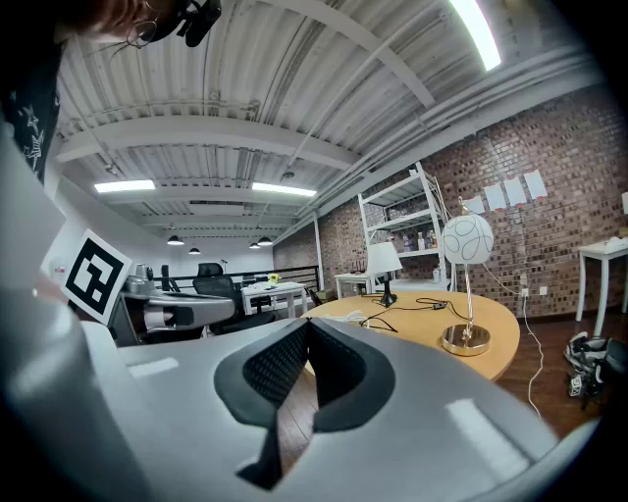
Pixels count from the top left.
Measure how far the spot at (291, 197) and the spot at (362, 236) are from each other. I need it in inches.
Around 67.8 inches
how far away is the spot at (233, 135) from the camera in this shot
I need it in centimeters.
Around 121.9 centimeters
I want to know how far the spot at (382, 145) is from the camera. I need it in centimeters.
Around 156.4 centimeters
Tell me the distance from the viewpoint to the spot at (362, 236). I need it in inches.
Around 100.6 inches
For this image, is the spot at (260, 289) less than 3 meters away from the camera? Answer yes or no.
Yes
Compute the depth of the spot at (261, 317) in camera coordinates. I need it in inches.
Around 50.9 inches
